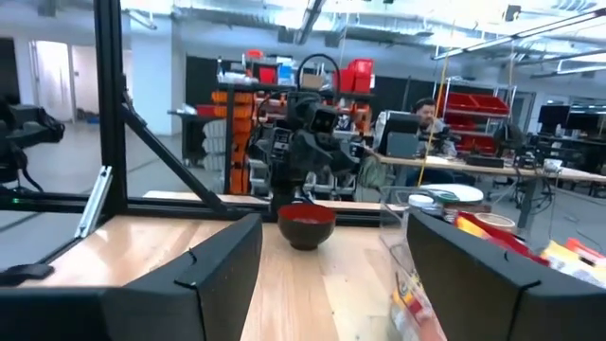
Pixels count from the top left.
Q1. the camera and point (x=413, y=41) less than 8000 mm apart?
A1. Yes

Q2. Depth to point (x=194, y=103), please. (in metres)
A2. 4.002 m

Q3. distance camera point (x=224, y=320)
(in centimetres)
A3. 7.2 cm

